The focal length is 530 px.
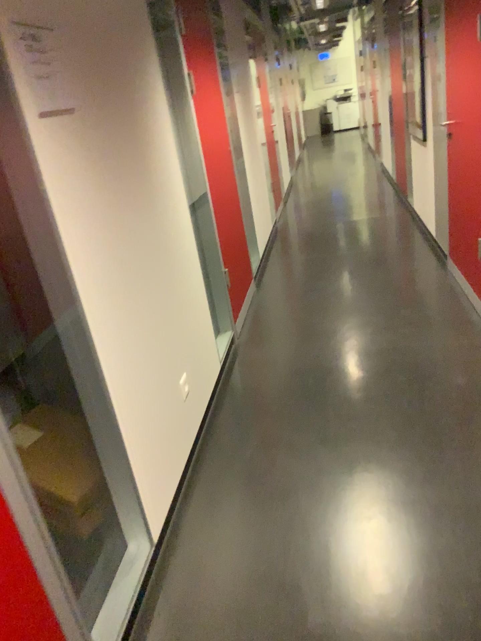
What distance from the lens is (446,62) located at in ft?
10.7

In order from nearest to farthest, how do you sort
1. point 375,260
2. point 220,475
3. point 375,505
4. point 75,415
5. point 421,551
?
point 421,551
point 375,505
point 220,475
point 75,415
point 375,260

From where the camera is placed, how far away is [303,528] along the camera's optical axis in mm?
1896

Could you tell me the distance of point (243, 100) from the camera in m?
4.72

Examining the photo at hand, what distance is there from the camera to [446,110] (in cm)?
344

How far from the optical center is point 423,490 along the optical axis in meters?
1.97

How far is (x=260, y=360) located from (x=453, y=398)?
1.10 metres

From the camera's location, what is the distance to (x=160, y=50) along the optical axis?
8.79ft

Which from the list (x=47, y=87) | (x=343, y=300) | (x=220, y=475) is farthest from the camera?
(x=343, y=300)

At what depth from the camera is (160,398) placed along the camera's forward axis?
204 centimetres

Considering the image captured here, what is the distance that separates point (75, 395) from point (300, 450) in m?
0.97

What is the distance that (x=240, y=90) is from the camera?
4.65 m

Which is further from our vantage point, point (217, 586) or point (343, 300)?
point (343, 300)

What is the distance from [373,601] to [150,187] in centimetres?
166

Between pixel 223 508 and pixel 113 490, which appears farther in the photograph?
pixel 223 508

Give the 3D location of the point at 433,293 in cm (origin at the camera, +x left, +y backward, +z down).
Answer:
(-132, -362, -14)

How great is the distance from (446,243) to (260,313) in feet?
4.80

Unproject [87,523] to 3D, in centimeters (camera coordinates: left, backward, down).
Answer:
(58, -204, 80)

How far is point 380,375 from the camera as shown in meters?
2.75

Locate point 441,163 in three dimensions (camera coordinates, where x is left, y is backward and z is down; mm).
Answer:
(-1465, -3869, -1096)

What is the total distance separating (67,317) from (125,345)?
1.00ft

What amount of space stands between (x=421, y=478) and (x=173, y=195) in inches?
63.2

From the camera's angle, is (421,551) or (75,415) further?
(75,415)
